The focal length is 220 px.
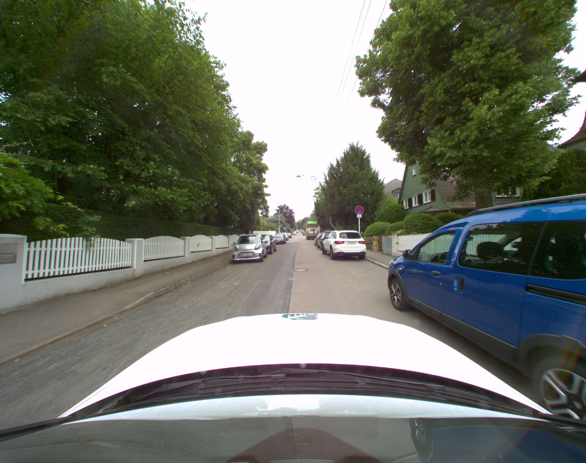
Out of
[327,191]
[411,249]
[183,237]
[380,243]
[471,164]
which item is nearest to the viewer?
[411,249]

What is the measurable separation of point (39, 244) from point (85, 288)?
4.94 ft

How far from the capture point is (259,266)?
1018 centimetres

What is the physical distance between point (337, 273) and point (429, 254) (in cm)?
465

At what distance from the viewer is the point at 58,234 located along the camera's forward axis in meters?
5.65

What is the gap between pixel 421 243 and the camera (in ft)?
12.2

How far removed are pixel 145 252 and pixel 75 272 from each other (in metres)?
2.64

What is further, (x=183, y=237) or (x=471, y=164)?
(x=183, y=237)

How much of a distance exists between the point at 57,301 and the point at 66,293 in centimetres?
33

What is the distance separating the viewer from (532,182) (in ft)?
41.0

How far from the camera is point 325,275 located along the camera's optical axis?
25.1 ft

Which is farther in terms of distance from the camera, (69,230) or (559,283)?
(69,230)

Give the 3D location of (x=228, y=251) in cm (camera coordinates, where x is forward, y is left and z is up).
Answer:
(1750, 549, -171)

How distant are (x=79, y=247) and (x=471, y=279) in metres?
8.46

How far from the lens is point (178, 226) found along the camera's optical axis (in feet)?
36.7

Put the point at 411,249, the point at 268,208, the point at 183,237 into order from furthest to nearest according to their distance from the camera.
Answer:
1. the point at 268,208
2. the point at 183,237
3. the point at 411,249

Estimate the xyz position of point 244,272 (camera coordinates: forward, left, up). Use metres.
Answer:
(8.70, 2.11, -1.67)

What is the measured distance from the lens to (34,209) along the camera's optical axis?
5080 millimetres

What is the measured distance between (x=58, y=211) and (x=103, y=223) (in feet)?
4.25

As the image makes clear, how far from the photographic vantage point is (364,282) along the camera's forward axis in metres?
6.59

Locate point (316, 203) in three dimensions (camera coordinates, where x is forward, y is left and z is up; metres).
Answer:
(44.10, -3.86, 5.34)

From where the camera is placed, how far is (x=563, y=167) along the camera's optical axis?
12.9 meters

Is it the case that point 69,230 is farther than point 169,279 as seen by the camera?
No
